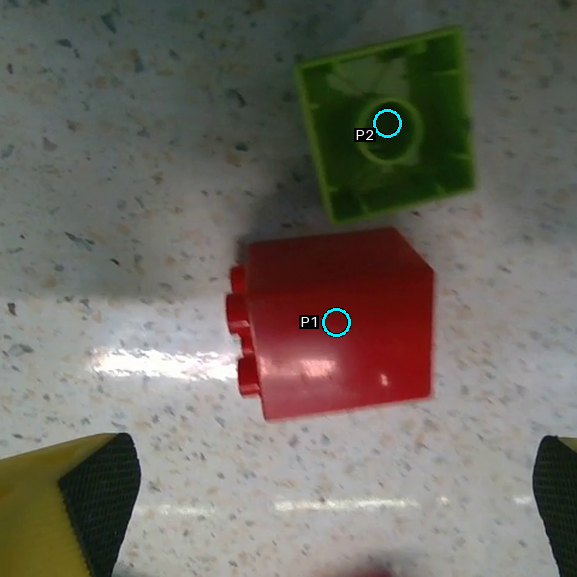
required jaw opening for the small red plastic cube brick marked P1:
4.1 centimeters
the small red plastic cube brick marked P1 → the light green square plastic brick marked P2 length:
4.4 centimeters
